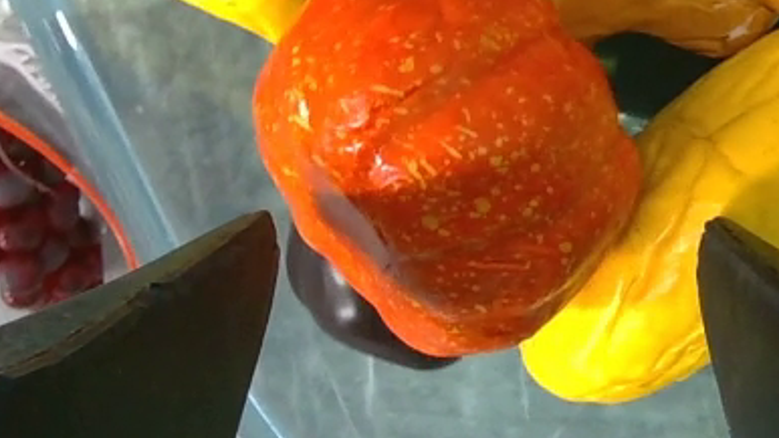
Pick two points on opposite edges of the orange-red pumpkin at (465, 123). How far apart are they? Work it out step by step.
Physical size ≈ 5.4 cm
Opposite edges: (327, 256), (562, 31)
Size in the image = √((562 - 327)² + (256 - 31)²) = 325 px
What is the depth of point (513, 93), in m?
0.12
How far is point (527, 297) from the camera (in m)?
0.12
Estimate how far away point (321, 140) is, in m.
0.12
